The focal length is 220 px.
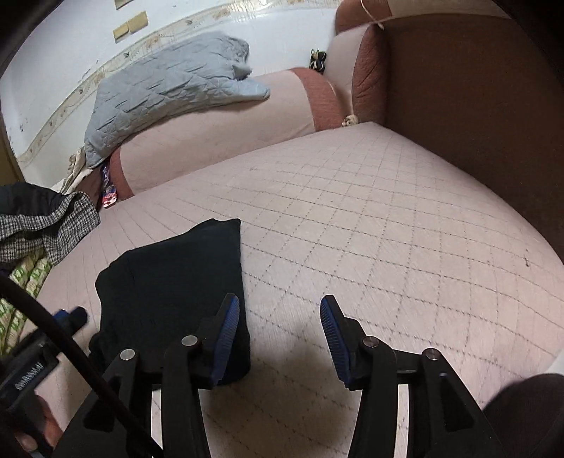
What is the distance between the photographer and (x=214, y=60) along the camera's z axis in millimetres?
437

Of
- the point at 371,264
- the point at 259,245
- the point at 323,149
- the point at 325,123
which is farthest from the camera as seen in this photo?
the point at 325,123

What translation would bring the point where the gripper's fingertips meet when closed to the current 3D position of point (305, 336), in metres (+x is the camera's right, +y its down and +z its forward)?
(0.020, 0.042, 0.041)

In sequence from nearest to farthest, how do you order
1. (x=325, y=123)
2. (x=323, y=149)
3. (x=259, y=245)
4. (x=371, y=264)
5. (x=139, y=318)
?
(x=139, y=318) < (x=371, y=264) < (x=259, y=245) < (x=323, y=149) < (x=325, y=123)

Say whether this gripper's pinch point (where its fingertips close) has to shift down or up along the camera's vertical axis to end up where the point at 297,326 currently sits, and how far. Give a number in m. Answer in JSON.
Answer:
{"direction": "down", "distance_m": 0.035}

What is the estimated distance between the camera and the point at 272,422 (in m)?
0.12

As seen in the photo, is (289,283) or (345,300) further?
(289,283)

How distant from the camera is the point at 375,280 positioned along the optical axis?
0.19m

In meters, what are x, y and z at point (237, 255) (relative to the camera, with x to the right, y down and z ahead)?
(-0.042, 0.013, 0.220)

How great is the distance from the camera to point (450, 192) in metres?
0.25

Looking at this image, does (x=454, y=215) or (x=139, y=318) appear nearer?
(x=139, y=318)

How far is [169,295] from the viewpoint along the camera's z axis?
17.7 cm

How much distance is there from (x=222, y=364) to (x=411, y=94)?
67.4 centimetres

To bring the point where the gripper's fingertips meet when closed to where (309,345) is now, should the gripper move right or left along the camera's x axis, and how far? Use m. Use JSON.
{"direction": "right", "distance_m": 0.024}

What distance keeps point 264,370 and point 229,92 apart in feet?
2.00

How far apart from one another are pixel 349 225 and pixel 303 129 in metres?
0.45

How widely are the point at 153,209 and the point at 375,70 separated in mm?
738

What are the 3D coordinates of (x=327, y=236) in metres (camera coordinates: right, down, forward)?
(0.056, -0.008, 0.252)

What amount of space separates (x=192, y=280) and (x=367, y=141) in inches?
18.63

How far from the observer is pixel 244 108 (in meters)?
0.53

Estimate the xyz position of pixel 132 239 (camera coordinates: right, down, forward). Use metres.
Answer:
(-0.297, -0.007, 0.370)

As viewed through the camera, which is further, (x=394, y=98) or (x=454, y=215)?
(x=394, y=98)

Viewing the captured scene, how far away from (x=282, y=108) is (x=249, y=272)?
0.51 m

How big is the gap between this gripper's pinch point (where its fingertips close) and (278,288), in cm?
8.7

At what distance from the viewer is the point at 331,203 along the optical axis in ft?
0.98

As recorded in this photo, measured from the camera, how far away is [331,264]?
0.721 feet

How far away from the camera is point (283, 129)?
22.31 inches
